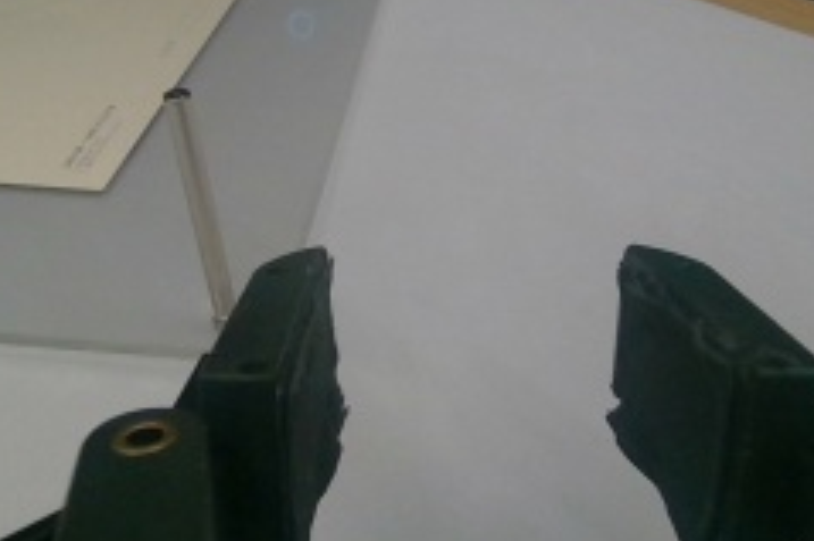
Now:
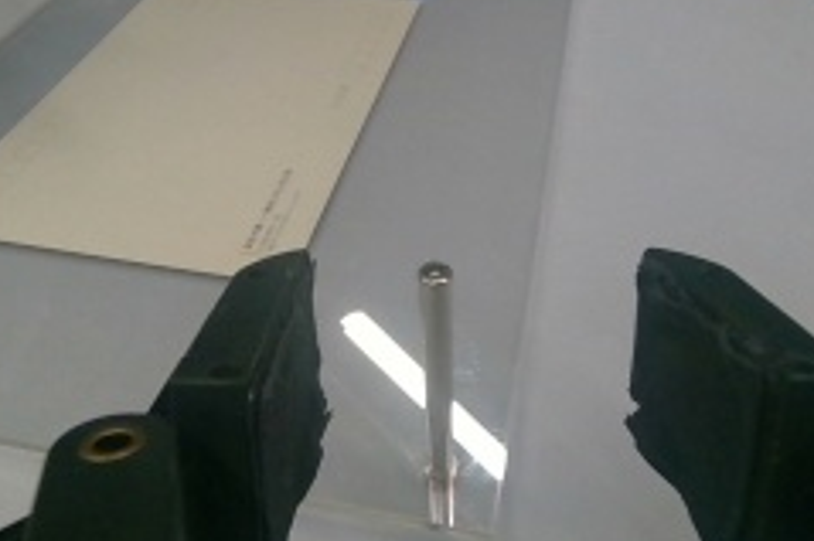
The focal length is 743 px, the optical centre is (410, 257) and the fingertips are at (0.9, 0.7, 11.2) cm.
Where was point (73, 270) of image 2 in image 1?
out of view
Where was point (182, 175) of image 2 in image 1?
[8, 112]
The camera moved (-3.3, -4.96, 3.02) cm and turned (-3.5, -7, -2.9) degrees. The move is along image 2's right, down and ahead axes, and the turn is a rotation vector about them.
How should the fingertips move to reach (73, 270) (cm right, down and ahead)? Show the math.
Match in image 1: out of view, so can't triangulate
Depth by eye: about 22.9 cm
Right of the camera = (x - centre x) * depth / focal length = (73 - 410) * 22.9 / 743 = -10.4 cm
Down from the camera = (y - centre y) * depth / focal length = (270 - 257) * 22.9 / 743 = 0.4 cm
From the fingertips = (right, down, depth) - fingertips = (-10.4, 0.4, 22.9) - (0.9, 0.7, 11.2) = (-11.3, -0.3, 11.7) cm
If I closed now, would that point be between the fingertips? no
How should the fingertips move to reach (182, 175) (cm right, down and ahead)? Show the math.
Match in image 1: (8, 112)
Lens distortion: small
Without the rotation = (8, 112) rotated by (3.5, 7, 2.9) degrees = (122, 56)
Parallax in y = 56 - 175 = -119 px
Pixels from centre = 56 - 257 = -201 px
Depth = (focal length * move down - pixels from centre * move ahead) / parallax = (743 * (-4.96) - (-201) * 3.02) / (-119) = (-3685.28 - (-607.02)) / (-119) = -3078.26 / (-119) = 25.9 cm
Right of the camera = (x - centre x) * depth / focal length = (182 - 410) * 25.9 / 743 = -7.9 cm
Down from the camera = (y - centre y) * depth / focal length = (175 - 257) * 25.9 / 743 = -2.9 cm
From the fingertips = (right, down, depth) - fingertips = (-7.9, -2.9, 25.9) - (0.9, 0.7, 11.2) = (-8.8, -3.6, 14.7) cm
If I closed now, would that point be between the fingertips? no
